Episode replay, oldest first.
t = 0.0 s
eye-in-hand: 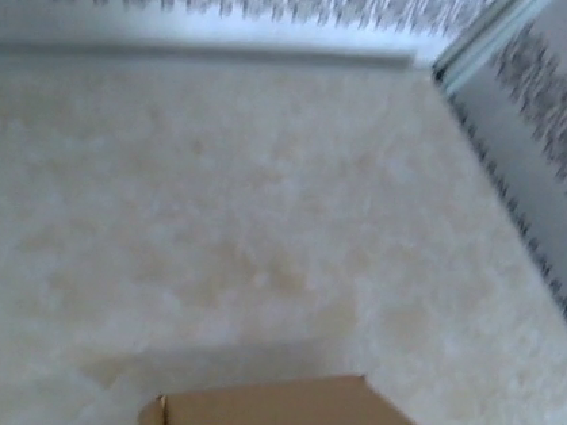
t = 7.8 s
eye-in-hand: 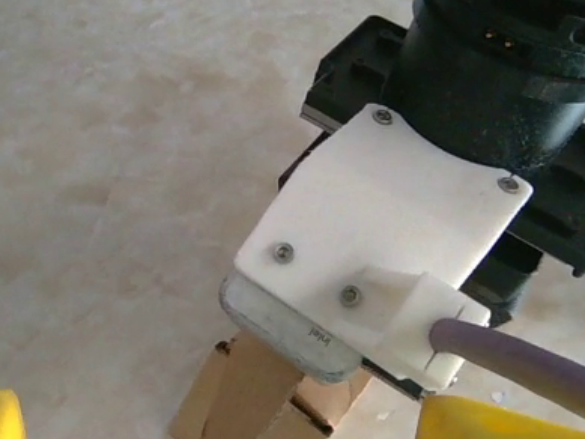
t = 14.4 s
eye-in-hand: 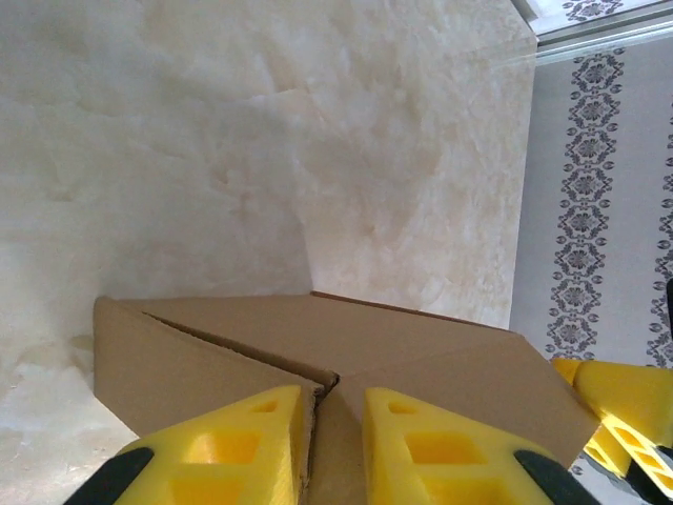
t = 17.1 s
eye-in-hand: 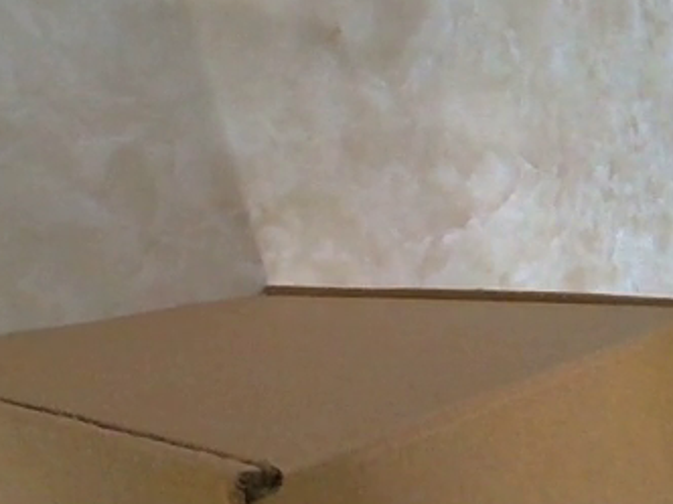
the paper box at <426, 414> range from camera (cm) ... 12
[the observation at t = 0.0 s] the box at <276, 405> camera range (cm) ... 33
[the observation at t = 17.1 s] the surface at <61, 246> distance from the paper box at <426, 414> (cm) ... 15
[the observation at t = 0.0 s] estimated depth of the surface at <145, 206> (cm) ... 42
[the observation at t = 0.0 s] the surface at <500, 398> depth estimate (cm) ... 50
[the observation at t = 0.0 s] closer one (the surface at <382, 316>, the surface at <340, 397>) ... surface at <340, 397>
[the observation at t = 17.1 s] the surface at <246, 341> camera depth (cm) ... 20
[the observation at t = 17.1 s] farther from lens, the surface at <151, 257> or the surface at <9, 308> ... surface at <151, 257>
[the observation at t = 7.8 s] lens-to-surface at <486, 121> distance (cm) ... 17
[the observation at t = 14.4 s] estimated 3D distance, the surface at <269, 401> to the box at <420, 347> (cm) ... 9
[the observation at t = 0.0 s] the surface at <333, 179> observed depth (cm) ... 54
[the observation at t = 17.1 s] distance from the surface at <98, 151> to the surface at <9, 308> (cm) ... 6
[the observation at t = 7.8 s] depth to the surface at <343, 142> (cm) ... 17
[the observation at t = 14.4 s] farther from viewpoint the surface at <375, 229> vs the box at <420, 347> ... surface at <375, 229>
